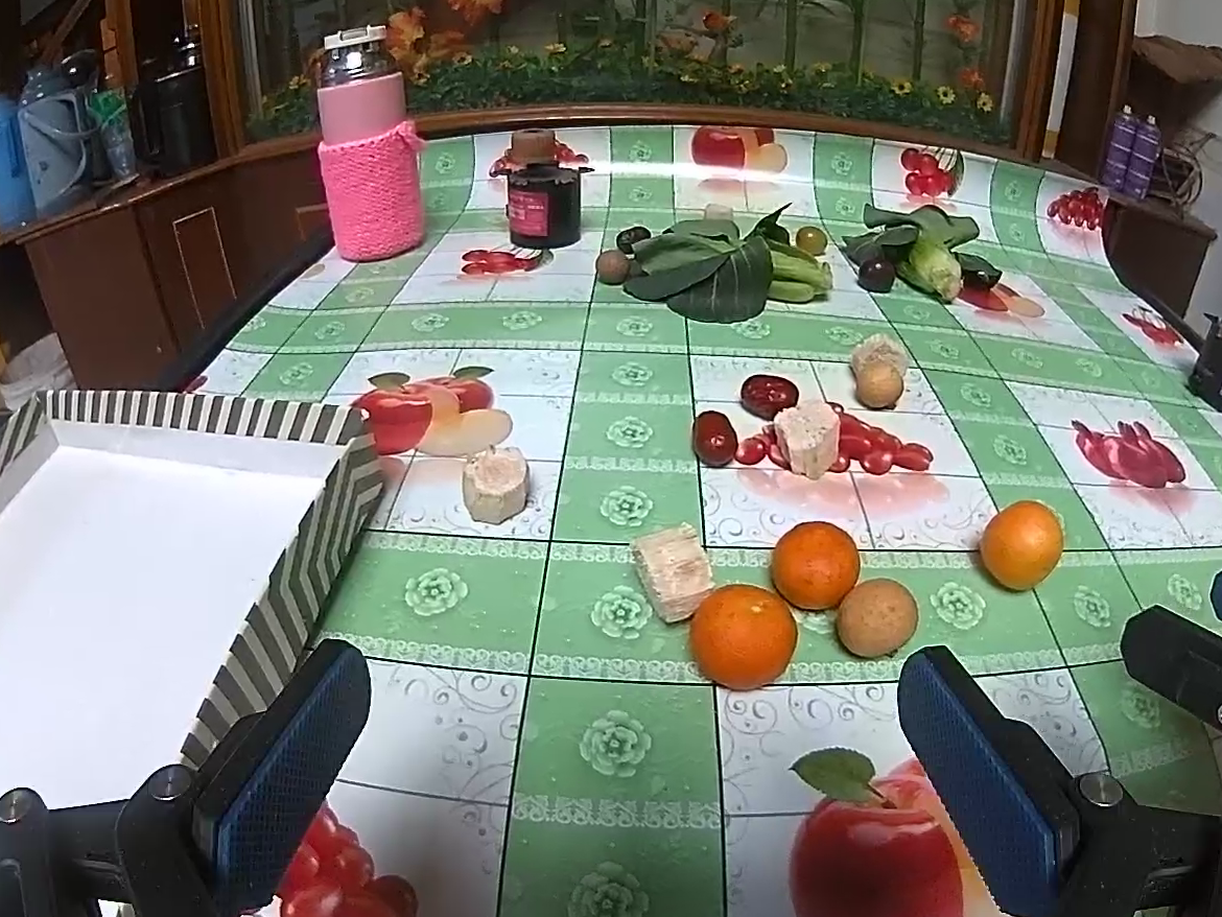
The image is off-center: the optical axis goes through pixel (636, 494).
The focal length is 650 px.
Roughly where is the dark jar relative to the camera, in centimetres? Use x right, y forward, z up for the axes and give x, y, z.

[-6.5, 44.2, 21.0]

